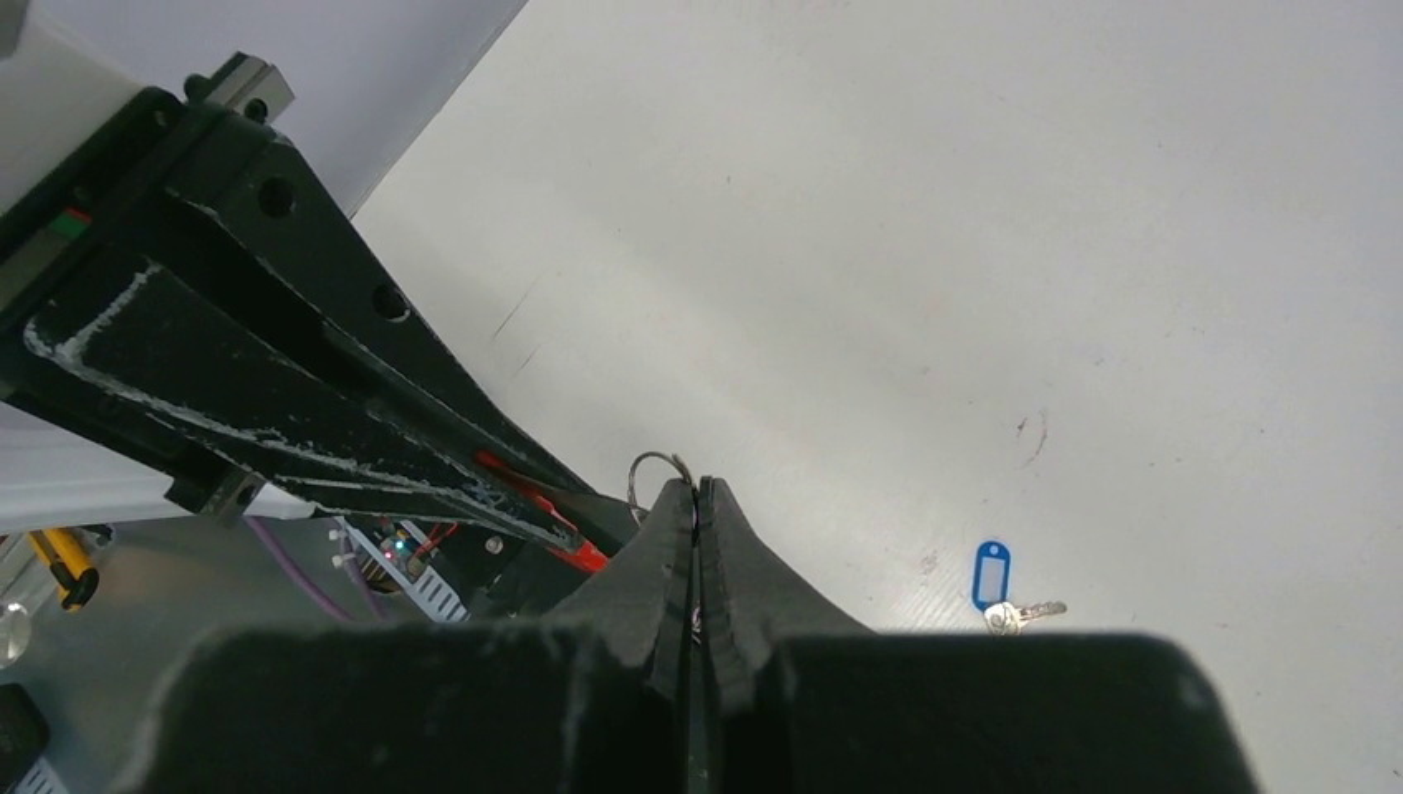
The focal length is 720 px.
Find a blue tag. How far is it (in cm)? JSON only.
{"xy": [991, 558], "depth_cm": 49.0}
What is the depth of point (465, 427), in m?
0.180
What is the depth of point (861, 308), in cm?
54.9
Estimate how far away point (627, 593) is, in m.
0.085
